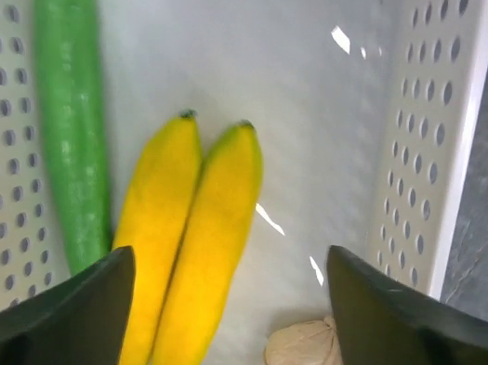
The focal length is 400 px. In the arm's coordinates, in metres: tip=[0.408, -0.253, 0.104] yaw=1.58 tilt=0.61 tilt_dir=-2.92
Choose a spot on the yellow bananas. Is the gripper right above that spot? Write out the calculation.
Yellow bananas: at (193, 249)
Spot straight below the gripper: (244, 215)
Offset right in the picture ≈ -0.024 m
Offset up in the picture ≈ -0.016 m
Picture right, in the arm's axes = (cos(yaw), sin(yaw)) = (cos(1.58), sin(1.58)) = (-0.009, 1.000)
Picture up, in the arm's axes = (-sin(yaw), cos(yaw)) = (-1.000, -0.009)
Move = offset right × picture right + offset up × picture up = -0.024 × (-0.009, 1.000) + (-0.016) × (-1.000, -0.009) = (0.016, -0.024) m
New position = tip + move = (0.408, -0.253) + (0.016, -0.024) = (0.424, -0.277) m
Length of the move = √(0.016² + (-0.024)²) = 0.029 m
Lined up (within 0.02 m)? 0.029 ≥ 0.02, so no
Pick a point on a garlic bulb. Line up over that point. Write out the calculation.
Garlic bulb: at (307, 360)
Spot straight below the gripper: (244, 215)
Offset right in the picture ≈ 0.033 m
Offset up in the picture ≈ -0.087 m
Picture right, in the arm's axes = (cos(yaw), sin(yaw)) = (cos(1.58), sin(1.58)) = (-0.009, 1.000)
Picture up, in the arm's axes = (-sin(yaw), cos(yaw)) = (-1.000, -0.009)
Move = offset right × picture right + offset up × picture up = 0.033 × (-0.009, 1.000) + (-0.087) × (-1.000, -0.009) = (0.087, 0.034) m
New position = tip + move = (0.408, -0.253) + (0.087, 0.034) = (0.495, -0.219) m
Length of the move = √(0.087² + 0.034²) = 0.093 m
Lined up to begin with (within 0.02 m)? 0.093 ≥ 0.02, so no
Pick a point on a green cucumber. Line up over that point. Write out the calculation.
Green cucumber: at (72, 128)
Spot straight below the gripper: (244, 215)
Offset right in the picture ≈ -0.093 m
Offset up in the picture ≈ 0.039 m
Picture right, in the arm's axes = (cos(yaw), sin(yaw)) = (cos(1.58), sin(1.58)) = (-0.009, 1.000)
Picture up, in the arm's axes = (-sin(yaw), cos(yaw)) = (-1.000, -0.009)
Move = offset right × picture right + offset up × picture up = -0.093 × (-0.009, 1.000) + 0.039 × (-1.000, -0.009) = (-0.038, -0.093) m
New position = tip + move = (0.408, -0.253) + (-0.038, -0.093) = (0.370, -0.346) m
Length of the move = √((-0.038)² + (-0.093)²) = 0.100 m
Lined up to begin with (within 0.02 m)? 0.100 ≥ 0.02, so no
